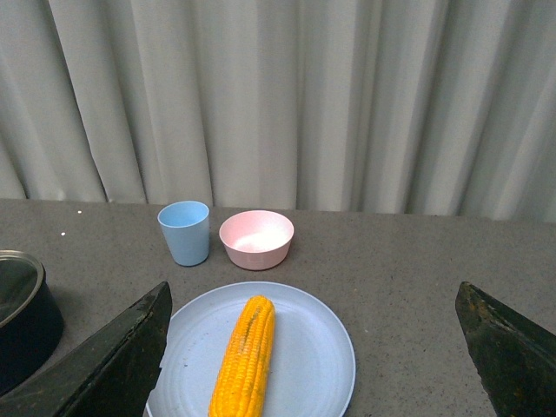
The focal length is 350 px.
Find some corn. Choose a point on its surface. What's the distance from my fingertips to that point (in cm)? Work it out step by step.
Where the fingertips would meet: at (305, 290), depth ~ 10.0 cm
Corn: at (238, 395), depth ~ 31.2 cm
Forward = object depth - fingertip depth = 31.2 - 10.0 = 21.2 cm
Right of the fingertips ~ -4.4 cm
Down from the fingertips ~ 14.4 cm
Distance = sqrt(forward**2 + right**2 + down**2) = sqrt(21.2**2 + (-4.4)**2 + 14.4**2) = 26.0 cm
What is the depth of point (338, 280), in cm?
52.7
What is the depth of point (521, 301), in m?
0.484
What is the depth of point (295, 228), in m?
0.654
